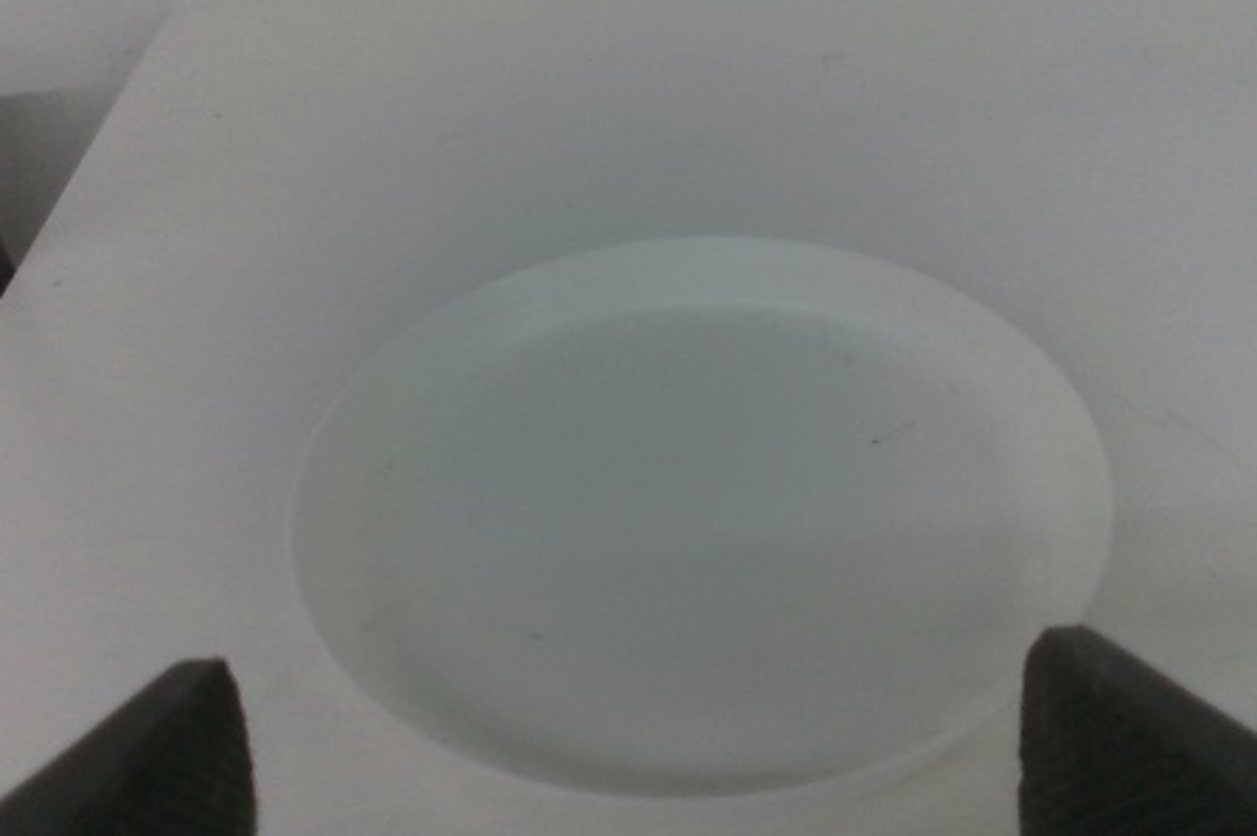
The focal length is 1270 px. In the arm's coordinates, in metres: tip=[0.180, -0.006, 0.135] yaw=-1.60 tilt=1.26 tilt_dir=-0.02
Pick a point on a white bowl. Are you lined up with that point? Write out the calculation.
White bowl: pixel (691, 506)
Going straight down, the gripper lands: below the image
Offset right in the image ≈ 0.013 m
Offset up in the image ≈ 0.151 m
Image right, in the arm's axes = (cos(yaw), sin(yaw)) = (cos(-1.60), sin(-1.60)) = (-0.029, -1.000)
Image up, in the arm's axes = (-sin(yaw), cos(yaw)) = (1.000, -0.029)
Move = offset right · image right + offset up · image up = 0.013 · (-0.029, -1.000) + 0.151 · (1.000, -0.029) = (0.151, -0.017) m
New position = tip + move = (0.180, -0.006) + (0.151, -0.017) = (0.331, -0.023) m
Distance to move = √(0.151² + (-0.017)²) = 0.152 m
Lined up (within 0.02 m)? 0.152 ≥ 0.02, so no
